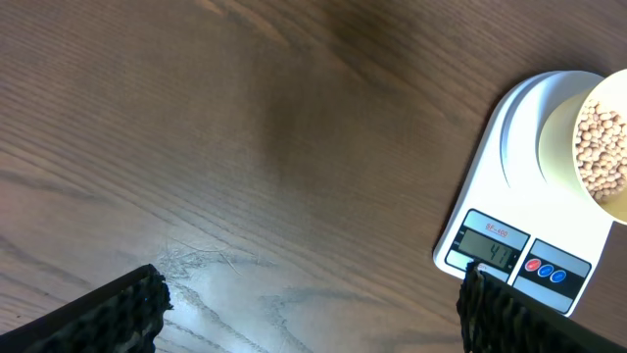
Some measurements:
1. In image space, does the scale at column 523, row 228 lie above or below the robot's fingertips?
The scale at column 523, row 228 appears above the robot's fingertips in the frame.
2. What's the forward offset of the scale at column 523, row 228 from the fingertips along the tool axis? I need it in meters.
0.167 meters or so.
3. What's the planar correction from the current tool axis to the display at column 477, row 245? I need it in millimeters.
You'd move 145 millimeters to the right and 108 millimeters down.
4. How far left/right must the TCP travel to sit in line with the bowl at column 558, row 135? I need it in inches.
I'd say 7.3 inches to the right.
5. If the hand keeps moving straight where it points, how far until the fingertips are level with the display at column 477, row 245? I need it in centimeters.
15.7 centimeters in the pointing direction.
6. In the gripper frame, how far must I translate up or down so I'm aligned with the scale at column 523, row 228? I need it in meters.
The up/down move of the end effector in its own frame that lines it up with the scale at column 523, row 228 is 0.096 meters down.
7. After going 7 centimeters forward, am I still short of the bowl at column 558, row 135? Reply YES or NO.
YES
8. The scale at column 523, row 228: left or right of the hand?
Going by the photo, right.
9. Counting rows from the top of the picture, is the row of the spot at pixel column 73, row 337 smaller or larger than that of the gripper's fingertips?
The row number is larger for the spot at pixel column 73, row 337.
